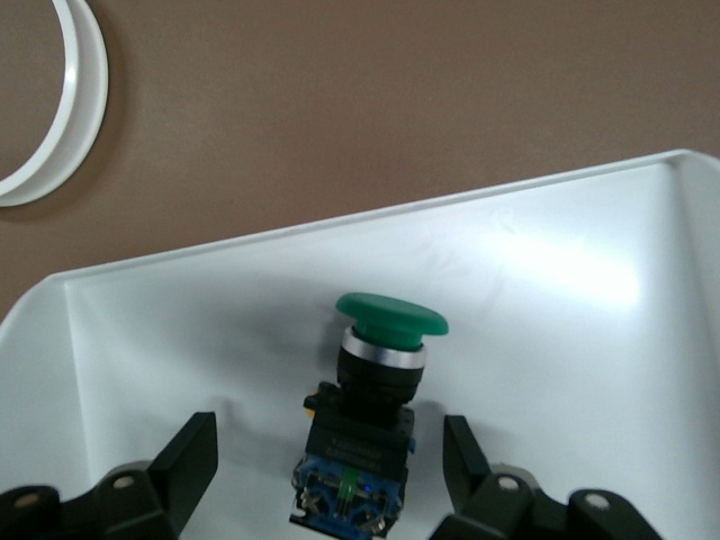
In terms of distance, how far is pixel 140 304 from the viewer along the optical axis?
0.611 feet

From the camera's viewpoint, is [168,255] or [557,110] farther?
[557,110]

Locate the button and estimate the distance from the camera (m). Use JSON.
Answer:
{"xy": [375, 396], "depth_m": 0.147}

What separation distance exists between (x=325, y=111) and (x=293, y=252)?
0.102 meters

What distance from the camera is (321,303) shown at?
17.8 cm

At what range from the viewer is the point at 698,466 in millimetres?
156

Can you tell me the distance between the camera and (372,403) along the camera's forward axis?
0.148m

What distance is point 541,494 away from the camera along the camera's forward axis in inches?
4.32

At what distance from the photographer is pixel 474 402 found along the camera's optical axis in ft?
0.551

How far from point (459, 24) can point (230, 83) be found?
13.2cm

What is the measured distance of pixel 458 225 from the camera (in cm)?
16.9

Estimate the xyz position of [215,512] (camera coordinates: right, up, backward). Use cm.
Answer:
(-6.3, -10.3, -18.4)

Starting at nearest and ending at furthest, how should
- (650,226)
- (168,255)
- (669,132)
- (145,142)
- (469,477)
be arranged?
(469,477) → (650,226) → (168,255) → (669,132) → (145,142)

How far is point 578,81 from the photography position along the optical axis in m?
0.221

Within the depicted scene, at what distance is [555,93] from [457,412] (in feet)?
0.550

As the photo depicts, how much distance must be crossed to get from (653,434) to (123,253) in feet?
0.922

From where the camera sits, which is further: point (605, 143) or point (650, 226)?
point (605, 143)

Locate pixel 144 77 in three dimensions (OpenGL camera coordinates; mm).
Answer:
(-131, 117, -258)
